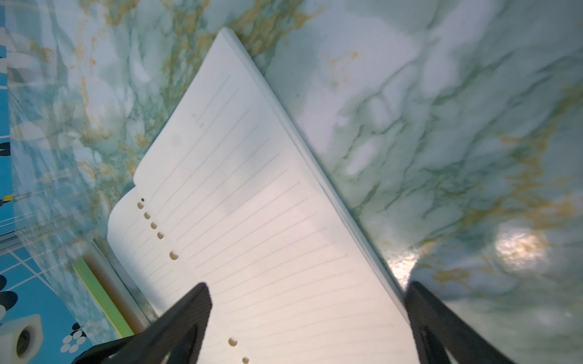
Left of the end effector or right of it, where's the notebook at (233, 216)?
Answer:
left
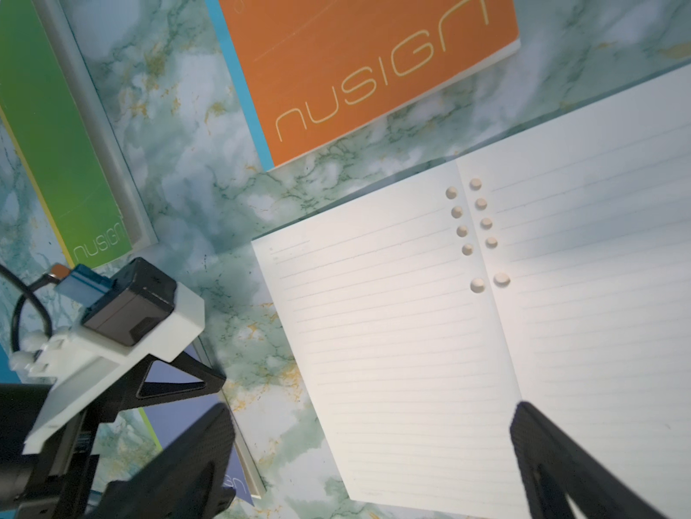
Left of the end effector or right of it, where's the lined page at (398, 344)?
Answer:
right
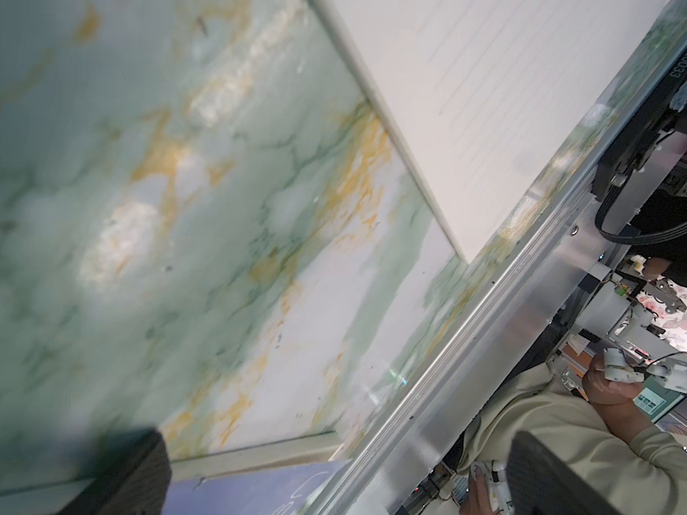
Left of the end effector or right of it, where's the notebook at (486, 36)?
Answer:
right
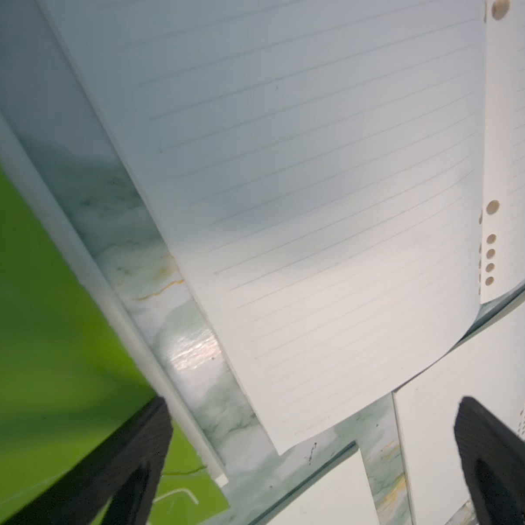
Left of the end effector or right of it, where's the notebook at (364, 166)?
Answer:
right
